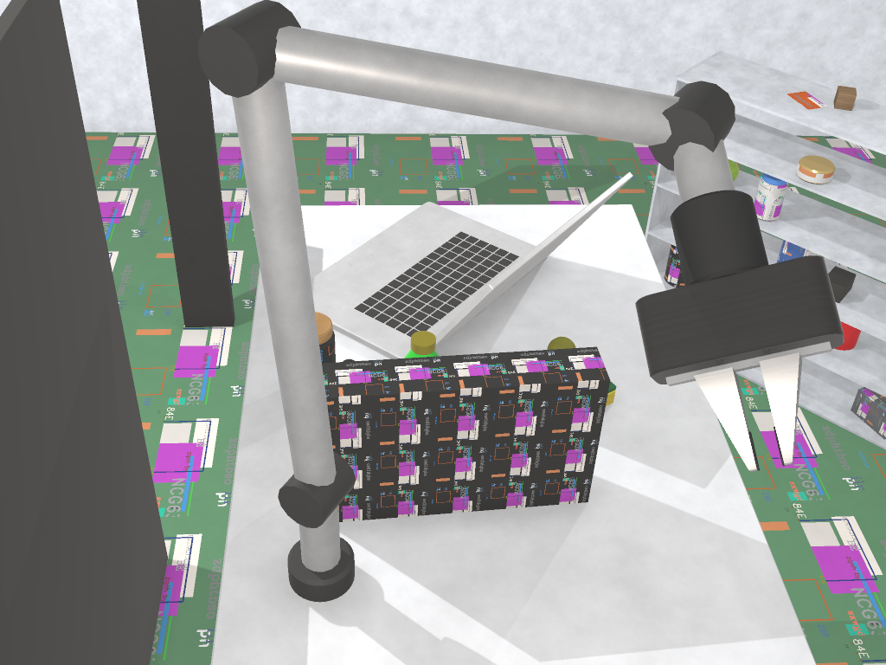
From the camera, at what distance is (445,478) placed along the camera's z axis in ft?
3.833

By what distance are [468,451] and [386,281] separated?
1.515 feet

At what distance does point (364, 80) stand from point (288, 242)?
0.508 ft

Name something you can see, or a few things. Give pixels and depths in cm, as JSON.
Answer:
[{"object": "laptop", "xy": [430, 275], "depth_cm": 156.0}]

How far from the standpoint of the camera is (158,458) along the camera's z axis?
98.58 inches

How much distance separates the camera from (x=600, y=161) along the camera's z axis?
3.747 meters

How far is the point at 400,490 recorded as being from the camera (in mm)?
1170

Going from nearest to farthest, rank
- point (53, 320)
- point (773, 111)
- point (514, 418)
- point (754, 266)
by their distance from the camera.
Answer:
point (754, 266)
point (514, 418)
point (53, 320)
point (773, 111)

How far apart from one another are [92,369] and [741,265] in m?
1.188

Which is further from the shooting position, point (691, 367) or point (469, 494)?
point (469, 494)

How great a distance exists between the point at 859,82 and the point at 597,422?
319.6 centimetres

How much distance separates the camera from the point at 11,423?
127.3cm

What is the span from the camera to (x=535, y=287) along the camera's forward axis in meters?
1.568

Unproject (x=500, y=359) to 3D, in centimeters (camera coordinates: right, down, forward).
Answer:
(6.3, 3.0, 112.8)

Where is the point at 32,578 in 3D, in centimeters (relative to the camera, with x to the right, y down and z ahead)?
(-53.3, 31.9, 134.4)

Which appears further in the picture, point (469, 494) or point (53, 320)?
point (53, 320)

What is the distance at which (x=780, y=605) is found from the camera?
44.16 inches

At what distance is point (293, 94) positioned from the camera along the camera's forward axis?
3.733 metres
